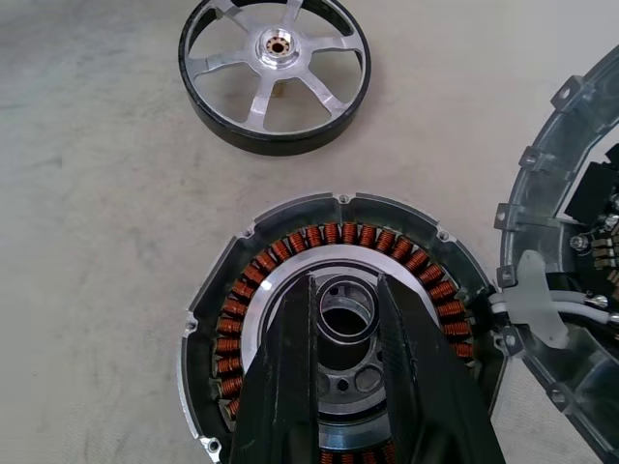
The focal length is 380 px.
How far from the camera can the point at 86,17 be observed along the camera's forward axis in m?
0.208

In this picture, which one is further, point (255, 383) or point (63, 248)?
point (63, 248)

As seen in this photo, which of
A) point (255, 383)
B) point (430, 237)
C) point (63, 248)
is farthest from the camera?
point (63, 248)

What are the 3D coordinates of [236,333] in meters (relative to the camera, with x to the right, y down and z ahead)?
(-0.020, 0.030, 0.114)

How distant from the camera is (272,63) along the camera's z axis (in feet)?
0.534

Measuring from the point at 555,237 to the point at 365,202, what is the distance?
0.052m

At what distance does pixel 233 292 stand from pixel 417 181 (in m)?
0.084

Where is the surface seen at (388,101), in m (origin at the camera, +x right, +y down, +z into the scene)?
(0.037, -0.058, 0.169)

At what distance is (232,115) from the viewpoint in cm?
17.4

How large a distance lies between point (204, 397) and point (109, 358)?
0.048 m

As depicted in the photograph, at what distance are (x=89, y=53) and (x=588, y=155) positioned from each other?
22.1 centimetres

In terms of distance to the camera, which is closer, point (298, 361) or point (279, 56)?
point (298, 361)

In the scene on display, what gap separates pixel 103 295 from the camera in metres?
0.142

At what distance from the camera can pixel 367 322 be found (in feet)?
0.335

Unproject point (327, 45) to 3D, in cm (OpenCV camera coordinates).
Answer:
(1.0, -8.3, 16.9)

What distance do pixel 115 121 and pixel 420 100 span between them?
139mm

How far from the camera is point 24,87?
0.189 metres

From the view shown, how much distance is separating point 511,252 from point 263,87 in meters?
0.114

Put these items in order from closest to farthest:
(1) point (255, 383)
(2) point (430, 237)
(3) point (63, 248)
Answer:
(1) point (255, 383)
(2) point (430, 237)
(3) point (63, 248)

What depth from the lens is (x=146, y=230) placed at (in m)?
0.152

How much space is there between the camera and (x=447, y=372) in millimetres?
66

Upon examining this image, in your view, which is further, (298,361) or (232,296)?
(232,296)

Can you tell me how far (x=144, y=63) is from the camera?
0.191 meters
